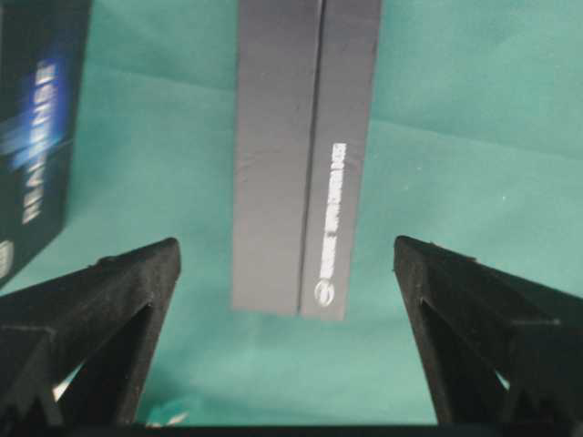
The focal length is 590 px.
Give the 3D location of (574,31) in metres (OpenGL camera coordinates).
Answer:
(0.140, 0.096, -0.290)

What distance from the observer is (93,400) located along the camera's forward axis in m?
0.120

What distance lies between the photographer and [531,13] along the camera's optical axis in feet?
0.946

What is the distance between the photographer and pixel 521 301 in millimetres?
103

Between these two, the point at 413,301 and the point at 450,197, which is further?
the point at 450,197

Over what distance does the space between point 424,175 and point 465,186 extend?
24 mm

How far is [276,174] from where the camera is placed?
23.8 cm

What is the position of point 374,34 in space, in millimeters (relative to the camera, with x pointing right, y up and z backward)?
(31, 69, -212)

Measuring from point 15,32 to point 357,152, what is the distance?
142 millimetres

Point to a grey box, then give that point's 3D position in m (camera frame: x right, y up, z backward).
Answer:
(306, 155), at (0.007, 0.028, -0.233)

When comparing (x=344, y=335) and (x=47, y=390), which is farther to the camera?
(x=344, y=335)

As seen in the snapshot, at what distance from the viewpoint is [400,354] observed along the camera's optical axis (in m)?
0.378

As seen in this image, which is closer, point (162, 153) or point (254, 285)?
point (254, 285)

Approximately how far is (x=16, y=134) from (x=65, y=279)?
6.45 inches

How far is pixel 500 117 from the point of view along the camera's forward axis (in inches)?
12.25

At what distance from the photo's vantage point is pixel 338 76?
0.219m

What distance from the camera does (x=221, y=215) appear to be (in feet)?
1.143

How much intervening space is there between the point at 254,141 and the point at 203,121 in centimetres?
10.1
